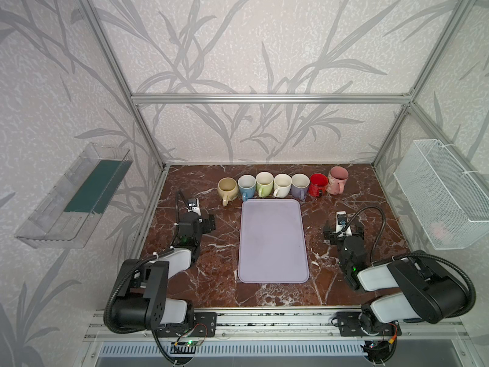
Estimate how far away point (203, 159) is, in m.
1.26
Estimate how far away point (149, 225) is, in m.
1.02
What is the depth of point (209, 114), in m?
1.04
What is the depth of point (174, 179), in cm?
117.5
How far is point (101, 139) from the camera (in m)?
0.82
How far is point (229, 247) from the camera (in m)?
0.94
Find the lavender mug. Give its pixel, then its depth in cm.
(300, 182), 107.9 cm
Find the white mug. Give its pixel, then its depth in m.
(282, 182), 1.076 m
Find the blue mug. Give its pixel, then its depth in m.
(246, 183), 1.064 m
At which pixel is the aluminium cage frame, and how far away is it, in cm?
(137, 99), 95.9 cm
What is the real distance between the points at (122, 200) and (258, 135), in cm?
68.4
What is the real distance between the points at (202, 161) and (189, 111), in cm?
31.3
